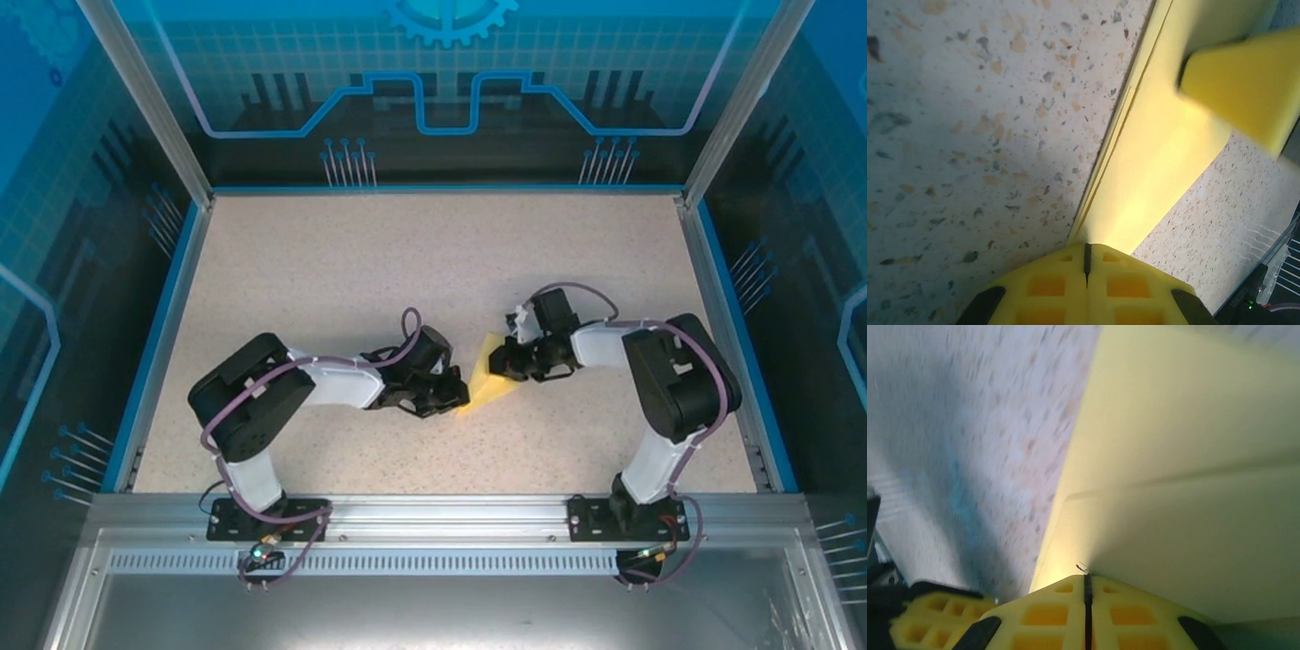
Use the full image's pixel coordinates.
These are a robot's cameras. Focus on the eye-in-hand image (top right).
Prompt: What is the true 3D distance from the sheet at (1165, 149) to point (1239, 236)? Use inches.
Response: around 7.6 in

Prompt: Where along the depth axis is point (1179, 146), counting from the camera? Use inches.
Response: around 4.5 in

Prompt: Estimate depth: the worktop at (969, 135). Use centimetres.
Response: around 5.6 cm

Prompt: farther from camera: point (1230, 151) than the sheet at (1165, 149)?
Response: yes

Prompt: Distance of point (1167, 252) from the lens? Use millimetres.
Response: around 145 mm

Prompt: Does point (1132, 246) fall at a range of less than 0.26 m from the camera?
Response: yes

